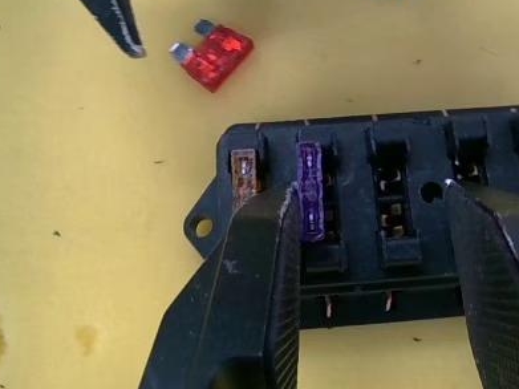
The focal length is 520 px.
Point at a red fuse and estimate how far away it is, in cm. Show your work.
Location: (211, 61)
Endpoints: (189, 73), (229, 29)
Size in pixels = √((229 − 189)² + (73 − 29)²) = 59 px
Physical size ≈ 1.8 cm
Distance = focal length × physical size ÷ size in pixels = 520 × 1.8 ÷ 59 = 15.9 cm
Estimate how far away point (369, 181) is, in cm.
11.7
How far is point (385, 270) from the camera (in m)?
0.110
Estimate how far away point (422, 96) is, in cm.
14.8
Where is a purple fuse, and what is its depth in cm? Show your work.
Location: (311, 207)
Endpoints: (307, 142), (313, 240)
Size in pixels = √((313 − 307)² + (240 − 142)²) = 98 px
Physical size ≈ 2.2 cm
Distance = focal length × physical size ÷ size in pixels = 520 × 2.2 ÷ 98 = 11.7 cm
